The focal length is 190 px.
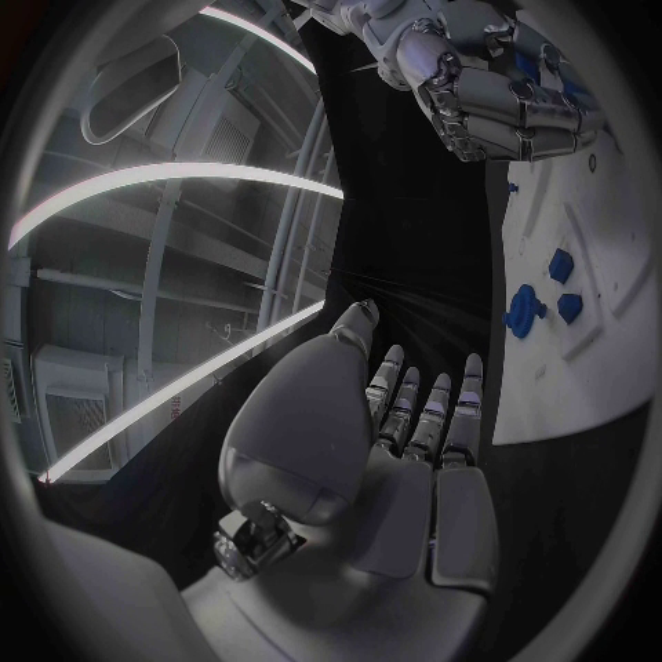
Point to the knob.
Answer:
(523,308)

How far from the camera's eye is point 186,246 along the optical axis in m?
1.523
